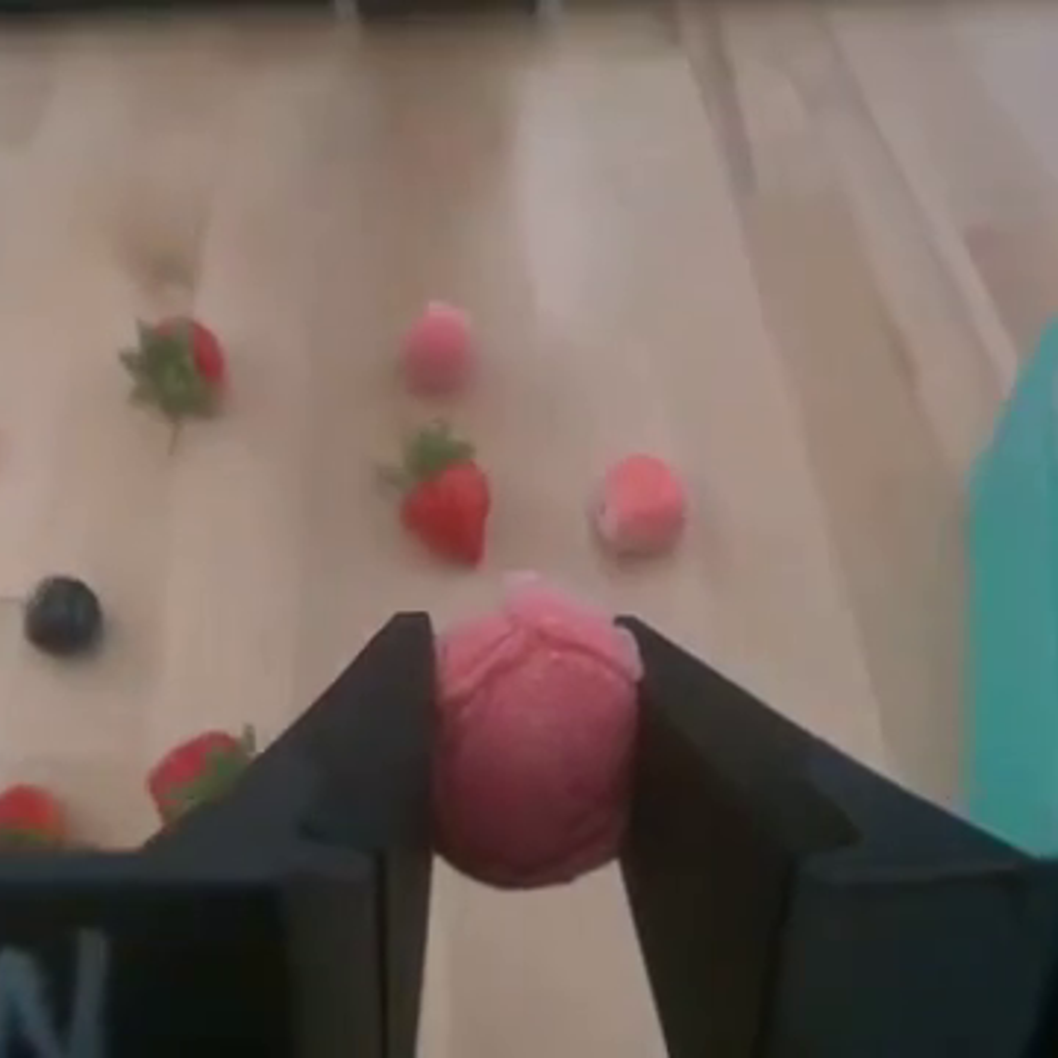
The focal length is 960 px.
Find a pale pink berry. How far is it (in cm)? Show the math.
Pixel: (530, 730)
Edge pixels: (534, 886), (540, 586)
Size in pixels = √((540 - 534)² + (886 - 586)²) = 300 px
Actual size ≈ 2.9 cm
Depth = focal length · actual size / size in pixels = 960 · 2.9 / 300 = 9.3 cm
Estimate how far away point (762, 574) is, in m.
0.33
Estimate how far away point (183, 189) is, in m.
0.45
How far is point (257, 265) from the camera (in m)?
0.42
